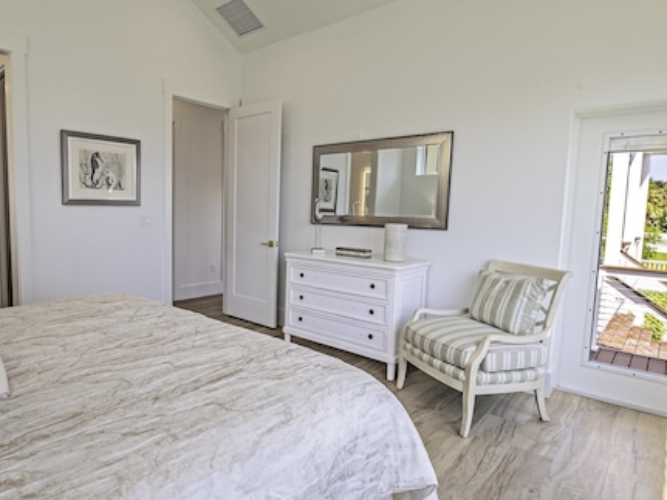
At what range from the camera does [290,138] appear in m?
4.31

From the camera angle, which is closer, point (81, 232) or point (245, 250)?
point (81, 232)

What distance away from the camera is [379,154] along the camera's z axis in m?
3.77

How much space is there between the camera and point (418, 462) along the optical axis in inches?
57.5

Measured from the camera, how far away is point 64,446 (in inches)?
35.4

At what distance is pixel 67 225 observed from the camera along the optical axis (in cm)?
321

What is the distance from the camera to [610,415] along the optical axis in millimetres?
2913

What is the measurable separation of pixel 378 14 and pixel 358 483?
3.59 meters

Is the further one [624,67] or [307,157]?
[307,157]

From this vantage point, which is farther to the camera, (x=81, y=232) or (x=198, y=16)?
(x=198, y=16)

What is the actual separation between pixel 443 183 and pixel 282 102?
181 centimetres

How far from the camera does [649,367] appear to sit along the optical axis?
3.02 meters

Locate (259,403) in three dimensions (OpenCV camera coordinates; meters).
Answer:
(-0.21, 0.43, 1.19)

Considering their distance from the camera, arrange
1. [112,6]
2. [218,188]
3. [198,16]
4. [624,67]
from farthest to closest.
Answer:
[218,188] > [198,16] > [112,6] > [624,67]

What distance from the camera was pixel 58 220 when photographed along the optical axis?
124 inches

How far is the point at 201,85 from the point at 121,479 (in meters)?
4.03

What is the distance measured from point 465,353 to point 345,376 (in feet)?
4.36

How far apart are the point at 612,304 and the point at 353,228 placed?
1916 millimetres

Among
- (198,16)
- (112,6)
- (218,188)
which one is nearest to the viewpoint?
(112,6)

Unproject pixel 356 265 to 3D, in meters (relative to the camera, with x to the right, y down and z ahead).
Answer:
(0.15, 0.12, 3.32)

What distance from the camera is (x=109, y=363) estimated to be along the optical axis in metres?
1.39

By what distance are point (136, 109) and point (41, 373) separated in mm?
2972

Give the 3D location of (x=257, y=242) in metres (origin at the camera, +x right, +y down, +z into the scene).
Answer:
(-0.79, -0.08, 4.34)
